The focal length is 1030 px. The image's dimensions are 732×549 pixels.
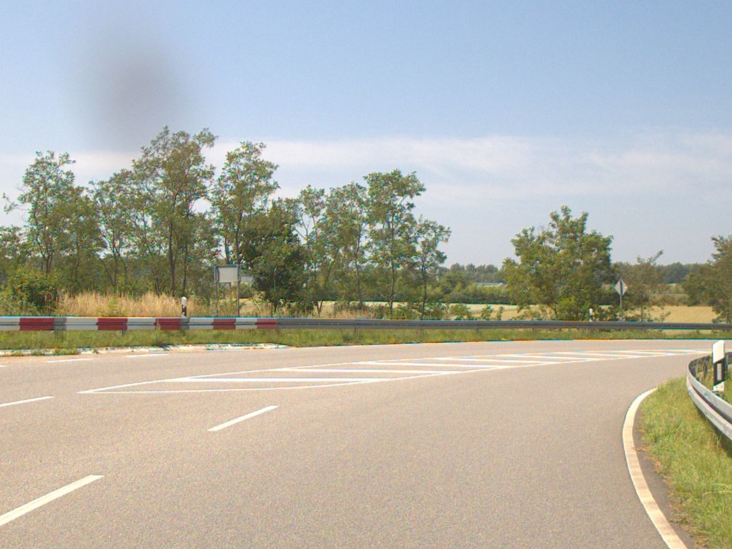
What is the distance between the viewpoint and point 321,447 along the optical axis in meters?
11.2

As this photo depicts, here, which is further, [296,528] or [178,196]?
[178,196]

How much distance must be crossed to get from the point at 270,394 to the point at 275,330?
14326 mm

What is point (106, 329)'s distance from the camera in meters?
26.1

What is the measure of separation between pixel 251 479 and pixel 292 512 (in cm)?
144

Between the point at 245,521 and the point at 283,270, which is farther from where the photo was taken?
the point at 283,270

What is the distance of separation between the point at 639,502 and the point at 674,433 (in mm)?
3829

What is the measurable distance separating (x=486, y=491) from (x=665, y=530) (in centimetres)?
165

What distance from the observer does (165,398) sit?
612 inches

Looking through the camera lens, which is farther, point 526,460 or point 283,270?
point 283,270

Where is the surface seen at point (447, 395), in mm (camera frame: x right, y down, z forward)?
(1477, 2103, 18817)

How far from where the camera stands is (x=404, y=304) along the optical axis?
43.8 m

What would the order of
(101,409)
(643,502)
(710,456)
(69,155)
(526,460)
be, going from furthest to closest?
(69,155) → (101,409) → (526,460) → (710,456) → (643,502)

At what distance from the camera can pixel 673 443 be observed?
458 inches

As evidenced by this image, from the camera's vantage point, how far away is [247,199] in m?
38.6

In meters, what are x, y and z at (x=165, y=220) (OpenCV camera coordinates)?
(-7.34, -1.86, 37.53)

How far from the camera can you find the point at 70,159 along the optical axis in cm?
3812

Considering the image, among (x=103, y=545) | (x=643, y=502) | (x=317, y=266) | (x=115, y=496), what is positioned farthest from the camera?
(x=317, y=266)

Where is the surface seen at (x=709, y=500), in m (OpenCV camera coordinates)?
(2.78, 1.74, 8.40)

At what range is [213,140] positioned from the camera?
130 feet

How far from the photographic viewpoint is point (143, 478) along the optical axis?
8792 millimetres

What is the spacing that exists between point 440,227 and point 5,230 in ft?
65.8

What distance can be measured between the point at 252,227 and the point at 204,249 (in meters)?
7.28
